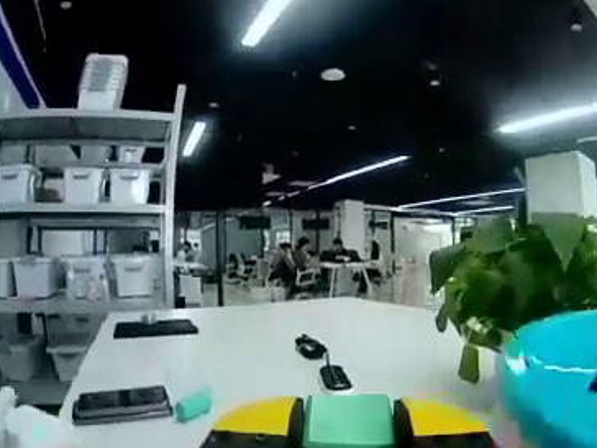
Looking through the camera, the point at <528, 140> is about 4.18 meters away.
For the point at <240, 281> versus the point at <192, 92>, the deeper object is the point at <240, 281>.
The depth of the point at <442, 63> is 2.74 meters.
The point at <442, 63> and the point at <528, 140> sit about 2.54 meters from each other.
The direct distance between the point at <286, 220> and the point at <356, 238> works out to 1.46 meters.
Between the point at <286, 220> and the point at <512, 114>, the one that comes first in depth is the point at <512, 114>.
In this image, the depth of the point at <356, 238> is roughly 6.05 meters.
